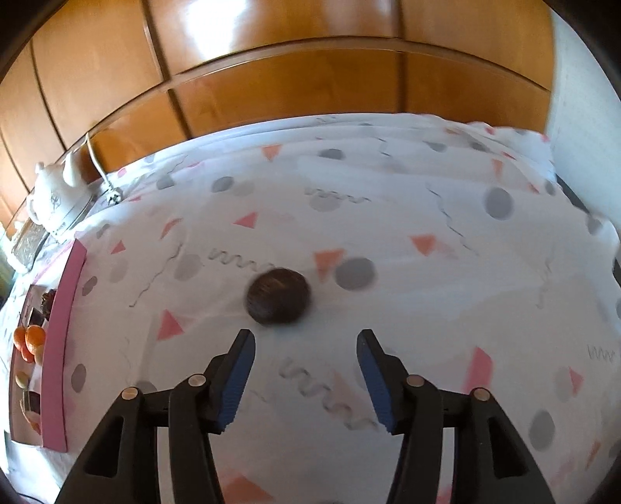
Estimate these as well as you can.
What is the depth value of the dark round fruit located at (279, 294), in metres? Roughly 0.148 m.
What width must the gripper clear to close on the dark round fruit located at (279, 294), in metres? Roughly 0.042 m.
